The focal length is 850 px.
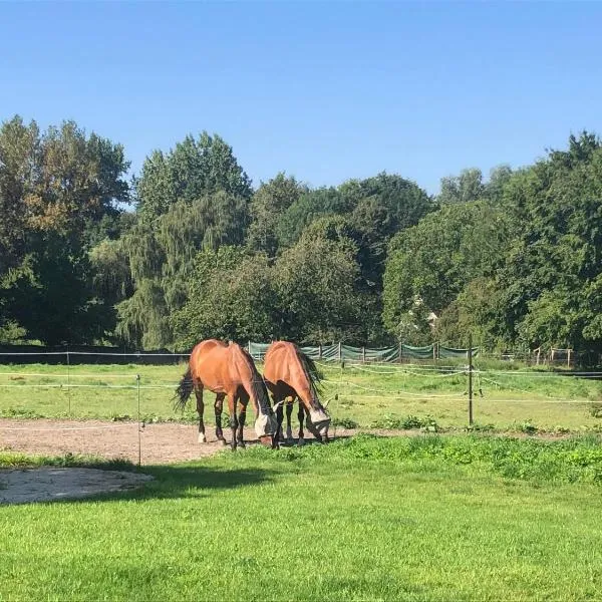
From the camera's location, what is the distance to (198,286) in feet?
181

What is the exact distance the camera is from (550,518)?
10.1 m

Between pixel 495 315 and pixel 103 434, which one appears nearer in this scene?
pixel 103 434

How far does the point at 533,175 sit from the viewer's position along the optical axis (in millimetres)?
51688

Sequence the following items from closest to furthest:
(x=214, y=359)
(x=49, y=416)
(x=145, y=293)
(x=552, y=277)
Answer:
(x=214, y=359), (x=49, y=416), (x=552, y=277), (x=145, y=293)

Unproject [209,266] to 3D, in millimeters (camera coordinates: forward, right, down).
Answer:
(56906, -6158, -2322)

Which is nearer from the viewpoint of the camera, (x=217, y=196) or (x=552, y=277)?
(x=552, y=277)

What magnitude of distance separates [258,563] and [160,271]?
53799 mm

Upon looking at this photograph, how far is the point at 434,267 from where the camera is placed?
217 feet

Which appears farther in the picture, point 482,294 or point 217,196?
point 217,196

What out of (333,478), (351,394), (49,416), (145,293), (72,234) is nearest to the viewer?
(333,478)

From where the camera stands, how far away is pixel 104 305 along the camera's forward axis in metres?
56.0

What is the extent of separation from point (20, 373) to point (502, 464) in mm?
27002

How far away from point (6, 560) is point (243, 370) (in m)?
10.8

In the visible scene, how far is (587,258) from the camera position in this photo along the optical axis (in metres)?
40.7

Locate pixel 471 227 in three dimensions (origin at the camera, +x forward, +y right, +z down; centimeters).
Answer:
(6581, 1319, -572)

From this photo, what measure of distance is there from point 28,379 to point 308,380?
21.0 metres

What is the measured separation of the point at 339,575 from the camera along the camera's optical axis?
660 cm

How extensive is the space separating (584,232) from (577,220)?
2.27 feet

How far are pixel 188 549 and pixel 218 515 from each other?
1984mm

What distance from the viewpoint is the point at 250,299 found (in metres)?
53.8

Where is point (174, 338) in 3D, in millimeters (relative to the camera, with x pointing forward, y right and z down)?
(56438, -8444, 2503)

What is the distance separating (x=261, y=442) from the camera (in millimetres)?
18062
